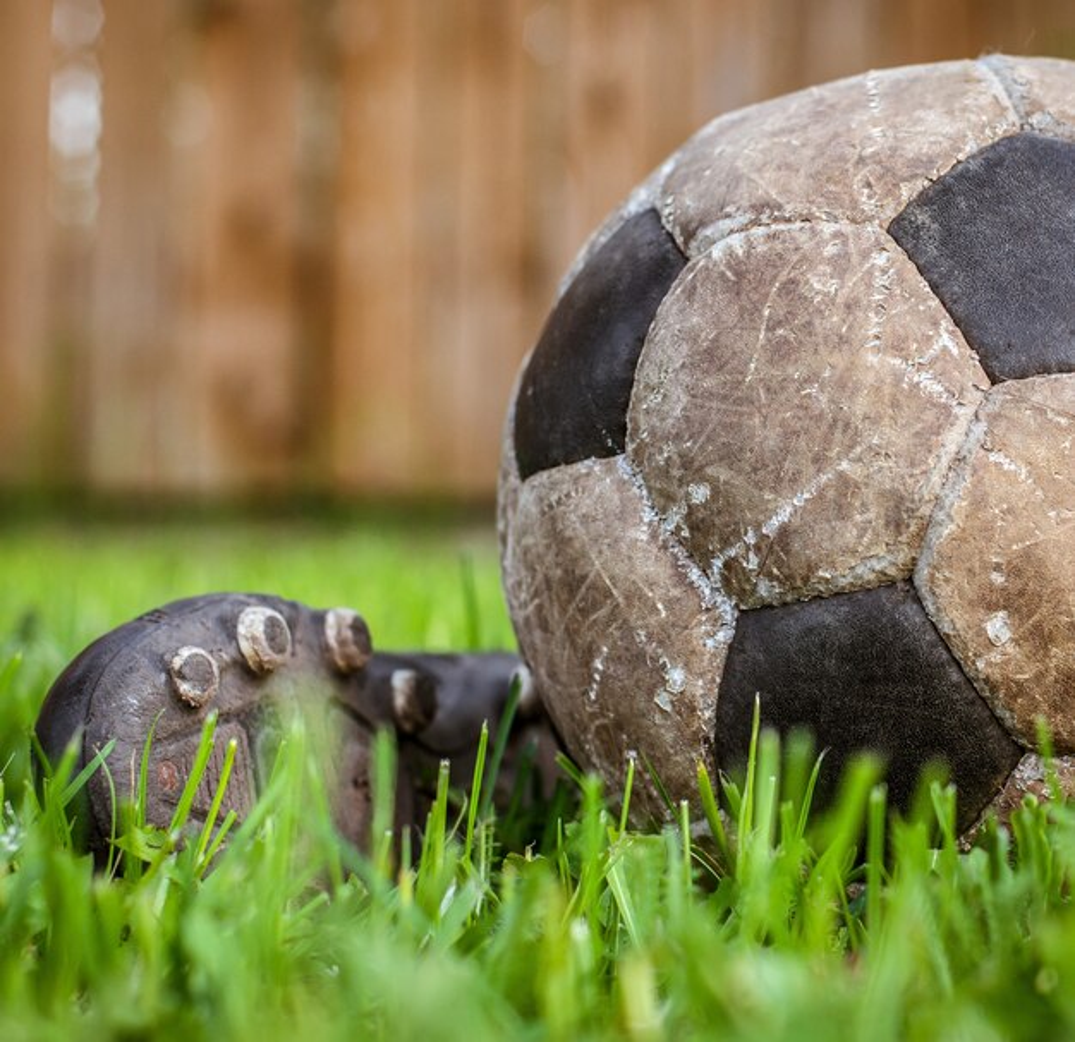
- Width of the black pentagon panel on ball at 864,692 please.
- 7.5 centimetres
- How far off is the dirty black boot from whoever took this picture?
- 59.1 centimetres
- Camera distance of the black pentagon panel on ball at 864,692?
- 53.1 centimetres
